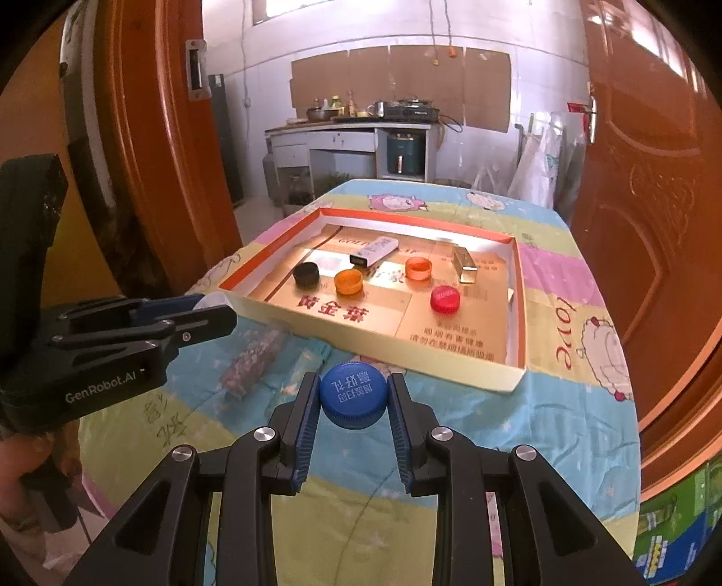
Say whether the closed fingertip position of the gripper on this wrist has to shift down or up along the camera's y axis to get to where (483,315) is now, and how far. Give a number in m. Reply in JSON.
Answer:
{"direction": "up", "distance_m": 0.030}

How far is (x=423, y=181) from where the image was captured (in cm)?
161.6

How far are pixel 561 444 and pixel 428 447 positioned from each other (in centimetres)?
16.7

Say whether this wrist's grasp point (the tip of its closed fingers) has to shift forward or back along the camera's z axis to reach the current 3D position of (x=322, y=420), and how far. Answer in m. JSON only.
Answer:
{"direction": "forward", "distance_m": 0.060}

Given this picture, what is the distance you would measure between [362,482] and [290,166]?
2.125m

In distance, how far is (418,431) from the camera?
7.6 centimetres

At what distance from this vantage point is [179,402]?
20.0cm

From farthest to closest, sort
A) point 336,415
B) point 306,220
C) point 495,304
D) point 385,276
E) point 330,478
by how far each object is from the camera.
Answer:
1. point 306,220
2. point 385,276
3. point 495,304
4. point 330,478
5. point 336,415

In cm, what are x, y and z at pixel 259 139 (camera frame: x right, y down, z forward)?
(-95.4, -168.2, 227.2)

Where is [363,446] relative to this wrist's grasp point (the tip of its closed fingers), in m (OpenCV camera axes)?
(0.004, 0.057, 0.043)

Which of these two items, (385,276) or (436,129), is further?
(436,129)

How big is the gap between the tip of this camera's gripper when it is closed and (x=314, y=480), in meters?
0.084

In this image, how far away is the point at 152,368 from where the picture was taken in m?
0.088

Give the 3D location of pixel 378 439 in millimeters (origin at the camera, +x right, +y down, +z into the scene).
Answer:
(16, 90, 175)

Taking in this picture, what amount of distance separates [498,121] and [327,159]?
1328 millimetres

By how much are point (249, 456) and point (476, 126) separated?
2.202 metres

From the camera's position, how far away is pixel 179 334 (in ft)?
0.397

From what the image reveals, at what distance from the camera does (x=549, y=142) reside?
0.925 metres

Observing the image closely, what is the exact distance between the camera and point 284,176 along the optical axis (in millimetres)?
1971

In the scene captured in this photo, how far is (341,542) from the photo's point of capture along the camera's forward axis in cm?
12.2

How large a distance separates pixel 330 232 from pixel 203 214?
192mm

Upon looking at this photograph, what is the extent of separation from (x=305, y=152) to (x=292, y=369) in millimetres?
1923

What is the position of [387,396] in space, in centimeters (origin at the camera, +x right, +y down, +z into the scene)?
(1.3, 3.6, 11.1)

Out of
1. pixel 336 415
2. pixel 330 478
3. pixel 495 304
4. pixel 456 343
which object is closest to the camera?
pixel 336 415

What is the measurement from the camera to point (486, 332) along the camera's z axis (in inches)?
9.36

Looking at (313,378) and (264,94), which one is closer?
(313,378)

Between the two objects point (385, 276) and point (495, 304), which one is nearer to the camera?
point (495, 304)
